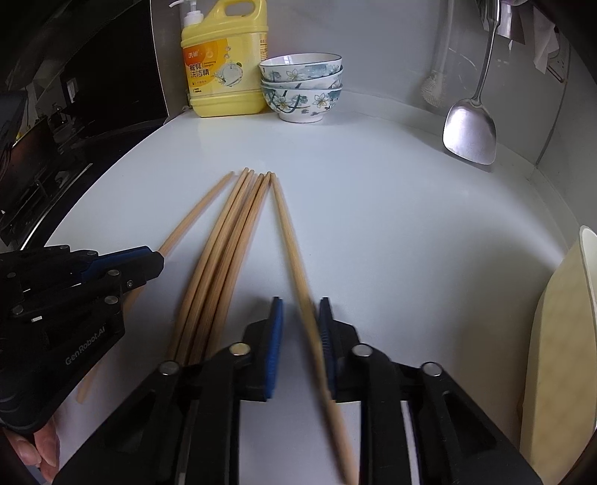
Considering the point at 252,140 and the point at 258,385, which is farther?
the point at 252,140

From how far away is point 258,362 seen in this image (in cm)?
7.5

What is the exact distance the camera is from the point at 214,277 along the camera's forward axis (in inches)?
5.51

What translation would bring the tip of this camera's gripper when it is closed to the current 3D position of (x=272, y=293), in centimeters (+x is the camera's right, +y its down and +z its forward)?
(-1.8, -1.3, 0.7)

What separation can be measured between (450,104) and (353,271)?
1.155 feet

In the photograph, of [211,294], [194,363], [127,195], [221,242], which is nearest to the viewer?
[194,363]

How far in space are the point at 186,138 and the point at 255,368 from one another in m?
0.330

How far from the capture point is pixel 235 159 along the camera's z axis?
0.754 feet

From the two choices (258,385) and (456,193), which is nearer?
(258,385)

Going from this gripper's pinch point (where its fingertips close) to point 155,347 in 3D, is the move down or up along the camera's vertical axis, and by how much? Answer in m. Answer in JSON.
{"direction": "down", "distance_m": 0.019}

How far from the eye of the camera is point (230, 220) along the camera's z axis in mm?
167

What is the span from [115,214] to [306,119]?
27.4cm

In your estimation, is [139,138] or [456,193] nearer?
[456,193]

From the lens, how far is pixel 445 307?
0.130 meters

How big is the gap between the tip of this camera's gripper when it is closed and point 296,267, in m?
0.032

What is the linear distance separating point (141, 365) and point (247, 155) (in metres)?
0.226

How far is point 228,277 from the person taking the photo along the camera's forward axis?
138 mm

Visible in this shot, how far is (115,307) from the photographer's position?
0.242ft

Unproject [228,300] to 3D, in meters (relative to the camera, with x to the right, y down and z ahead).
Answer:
(-0.042, 0.027, 0.130)

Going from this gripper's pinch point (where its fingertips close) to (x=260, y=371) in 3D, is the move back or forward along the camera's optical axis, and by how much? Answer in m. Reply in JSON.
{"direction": "back", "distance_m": 0.059}

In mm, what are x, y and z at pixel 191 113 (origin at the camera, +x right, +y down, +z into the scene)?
(-216, -281, 357)

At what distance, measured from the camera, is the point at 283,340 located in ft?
0.391

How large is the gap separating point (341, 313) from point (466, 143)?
1.023 feet

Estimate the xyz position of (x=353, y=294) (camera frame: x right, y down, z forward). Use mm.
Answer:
(33, 25, 137)

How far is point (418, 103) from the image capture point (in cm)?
28.6

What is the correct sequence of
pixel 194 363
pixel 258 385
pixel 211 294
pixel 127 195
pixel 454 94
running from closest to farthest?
pixel 258 385 → pixel 194 363 → pixel 211 294 → pixel 127 195 → pixel 454 94

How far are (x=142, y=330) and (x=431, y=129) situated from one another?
46.5 cm
